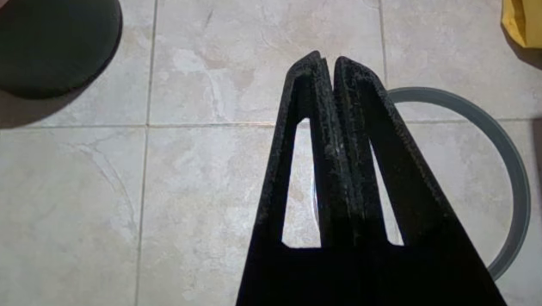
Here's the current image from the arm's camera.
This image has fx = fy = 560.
how far away is pixel <211, 226> from the camera in this shot
[centimetres] -> 68.0 cm
Estimate how far from the lens pixel <218, 81> is. [centimetres] -> 71.6 cm
Between pixel <211, 226> and pixel <206, 247>, what's the distance (centimetres)? -> 2.5 cm
Tell me how far it is between pixel <440, 28> and pixel <218, 81>. [centimetres] -> 30.2 cm
Give the depth of pixel <249, 17> relative to the camera. [centimetres] -> 73.0 cm
Find the depth of pixel <440, 28>. [centimetres] -> 71.4 cm
